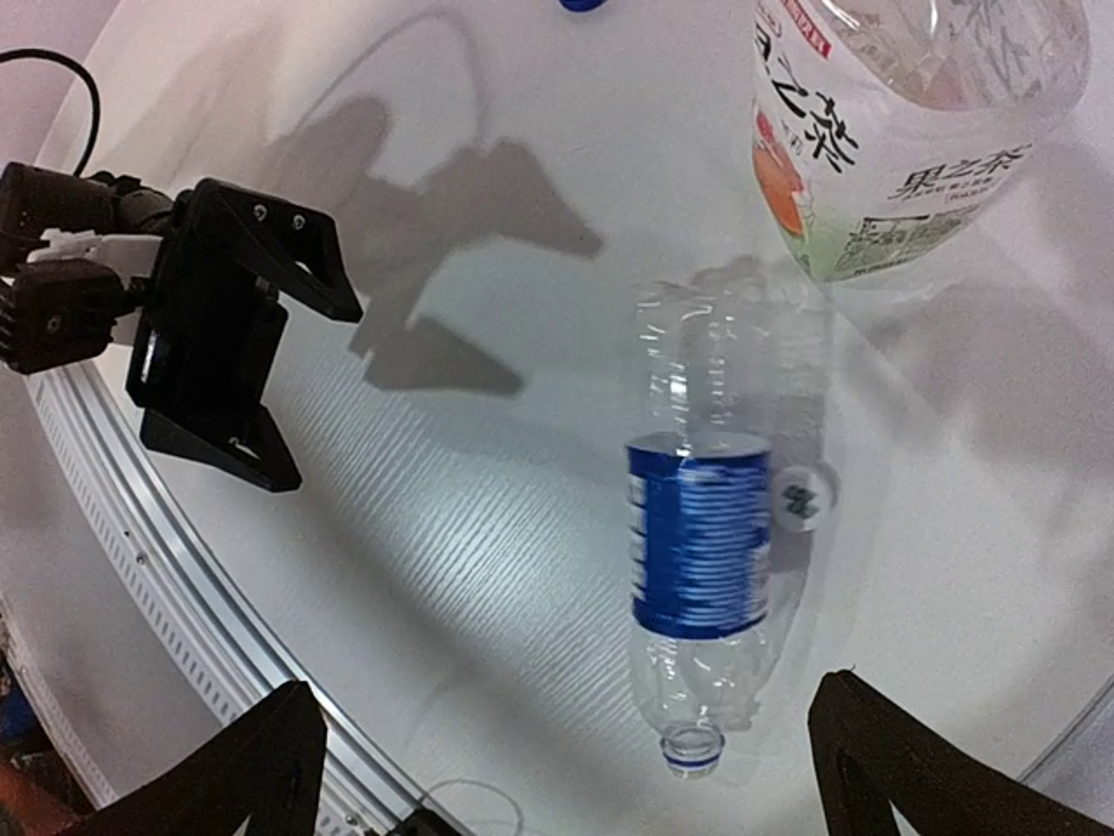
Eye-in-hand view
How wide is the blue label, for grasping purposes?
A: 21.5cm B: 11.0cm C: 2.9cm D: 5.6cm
D: 5.6cm

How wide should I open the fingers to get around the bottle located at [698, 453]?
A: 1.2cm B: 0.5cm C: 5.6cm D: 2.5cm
C: 5.6cm

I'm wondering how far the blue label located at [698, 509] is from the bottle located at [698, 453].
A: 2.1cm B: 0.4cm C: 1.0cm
A: 2.1cm

